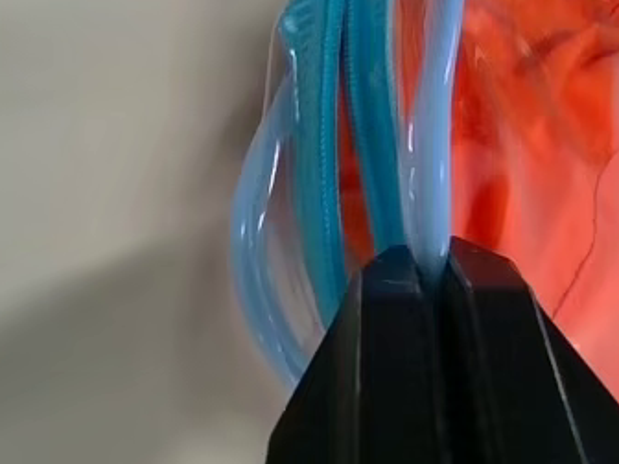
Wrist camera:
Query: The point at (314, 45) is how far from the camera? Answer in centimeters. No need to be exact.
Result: 11 cm
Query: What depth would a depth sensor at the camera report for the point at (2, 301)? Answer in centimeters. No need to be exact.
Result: 12 cm
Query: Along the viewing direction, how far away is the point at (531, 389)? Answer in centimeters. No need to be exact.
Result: 6 cm
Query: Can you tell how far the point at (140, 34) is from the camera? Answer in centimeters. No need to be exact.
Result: 15 cm
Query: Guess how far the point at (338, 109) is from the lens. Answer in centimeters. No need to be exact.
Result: 11 cm
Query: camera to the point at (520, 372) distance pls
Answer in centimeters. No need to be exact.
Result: 7 cm
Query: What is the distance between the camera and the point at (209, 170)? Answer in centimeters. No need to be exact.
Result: 15 cm
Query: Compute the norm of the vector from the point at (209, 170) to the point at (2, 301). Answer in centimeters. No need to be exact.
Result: 5 cm
